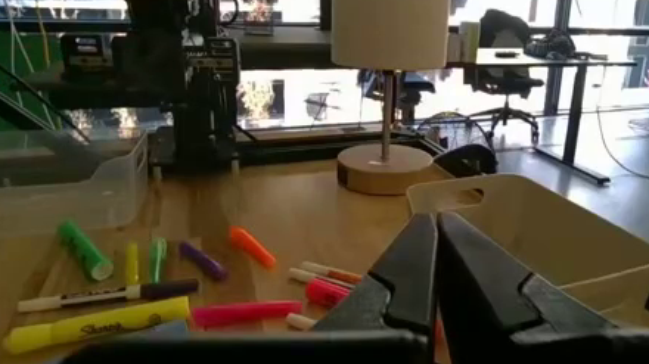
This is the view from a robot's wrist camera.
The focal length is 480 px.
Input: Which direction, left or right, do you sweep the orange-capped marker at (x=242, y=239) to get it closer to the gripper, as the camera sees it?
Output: Right
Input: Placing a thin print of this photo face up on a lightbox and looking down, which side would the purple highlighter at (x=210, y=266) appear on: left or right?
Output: Left
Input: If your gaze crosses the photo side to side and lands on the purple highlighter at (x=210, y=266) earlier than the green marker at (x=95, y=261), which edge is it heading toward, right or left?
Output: Left
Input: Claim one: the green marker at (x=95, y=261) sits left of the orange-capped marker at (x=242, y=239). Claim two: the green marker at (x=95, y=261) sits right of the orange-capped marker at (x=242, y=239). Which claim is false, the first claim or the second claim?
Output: The second claim
